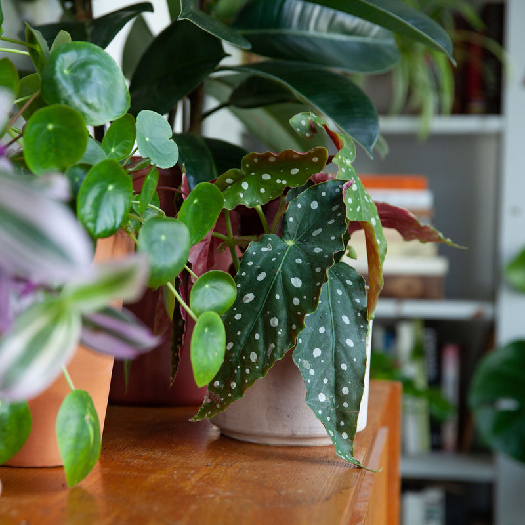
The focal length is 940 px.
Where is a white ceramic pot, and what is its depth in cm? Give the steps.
Location: (282, 410)
Edges: (214, 423), (367, 390)
Size in the image = sqrt((367 - 214)^2 + (423 - 390)^2) = 157 px
Actual size: about 10.8 cm
Distance = focal length * actual size / size in the image = 940 * 10.8 / 157 = 64.7 cm
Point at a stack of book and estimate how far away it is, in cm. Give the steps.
Location: (403, 254)
Edges: (392, 174), (415, 298)
Size in the image = sqrt((415 - 392)^2 + (298 - 174)^2) = 126 px
Actual size: about 23.0 cm
Distance = focal length * actual size / size in the image = 940 * 23.0 / 126 = 171.6 cm
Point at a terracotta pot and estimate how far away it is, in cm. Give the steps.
Location: (82, 378)
Edges: (37, 465), (129, 239)
Size in the image = sqrt((129 - 37)^2 + (465 - 239)^2) = 244 px
Actual size: about 15.0 cm
Distance = focal length * actual size / size in the image = 940 * 15.0 / 244 = 57.8 cm
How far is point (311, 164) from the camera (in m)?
0.61
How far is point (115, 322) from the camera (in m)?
0.45
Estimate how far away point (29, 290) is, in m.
0.46
